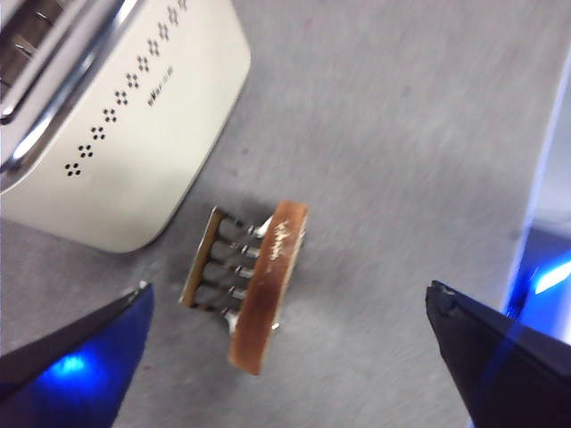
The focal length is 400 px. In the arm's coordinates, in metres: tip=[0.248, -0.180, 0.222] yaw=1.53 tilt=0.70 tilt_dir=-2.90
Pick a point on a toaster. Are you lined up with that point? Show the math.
Toaster: pixel (119, 94)
Where the gripper would land if it went straight down: (353, 324)
Offset right in the image ≈ -0.125 m
Offset up in the image ≈ 0.135 m
Image right, in the arm's axes = (cos(yaw), sin(yaw)) = (cos(1.53), sin(1.53)) = (0.041, 0.999)
Image up, in the arm's axes = (-sin(yaw), cos(yaw)) = (-0.999, 0.041)
Move = offset right × image right + offset up × image up = -0.125 × (0.041, 0.999) + 0.135 × (-0.999, 0.041) = (-0.140, -0.119) m
Goal = tip + move = (0.248, -0.180) + (-0.140, -0.119) = (0.108, -0.299) m
Length of the move = √((-0.140)² + (-0.119)²) = 0.184 m
Lined up (within 0.02 m)? 0.184 ≥ 0.02, so no
